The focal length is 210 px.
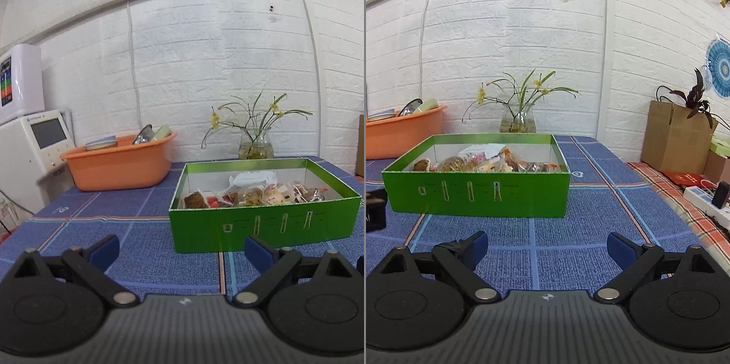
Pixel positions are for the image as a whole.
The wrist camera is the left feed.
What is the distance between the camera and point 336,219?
0.228 metres

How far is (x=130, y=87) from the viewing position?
0.663m

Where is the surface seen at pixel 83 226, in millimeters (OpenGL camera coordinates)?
(-193, -86, -367)

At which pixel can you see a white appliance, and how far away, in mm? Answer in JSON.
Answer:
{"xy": [26, 146], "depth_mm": 522}

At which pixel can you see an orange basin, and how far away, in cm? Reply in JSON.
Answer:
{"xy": [118, 168], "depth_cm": 49.2}

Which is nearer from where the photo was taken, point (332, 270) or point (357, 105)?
point (332, 270)

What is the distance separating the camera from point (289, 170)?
1.354 feet

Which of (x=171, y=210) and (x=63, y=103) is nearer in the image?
(x=171, y=210)

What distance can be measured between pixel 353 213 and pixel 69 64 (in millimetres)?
954

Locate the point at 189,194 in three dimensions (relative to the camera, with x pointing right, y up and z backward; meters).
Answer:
(0.015, -0.026, -0.444)

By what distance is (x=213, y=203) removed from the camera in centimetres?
34.6

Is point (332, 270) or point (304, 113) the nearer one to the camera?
point (332, 270)

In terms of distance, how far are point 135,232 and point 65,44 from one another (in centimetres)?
80.3

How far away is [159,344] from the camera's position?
4.0 cm

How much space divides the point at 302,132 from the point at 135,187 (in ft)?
1.947

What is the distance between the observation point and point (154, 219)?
37.3 centimetres

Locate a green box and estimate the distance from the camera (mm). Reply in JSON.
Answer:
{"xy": [263, 223], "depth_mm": 242}

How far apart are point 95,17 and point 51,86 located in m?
0.334

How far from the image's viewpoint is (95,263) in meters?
0.100

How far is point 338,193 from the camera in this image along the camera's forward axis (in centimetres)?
27.4
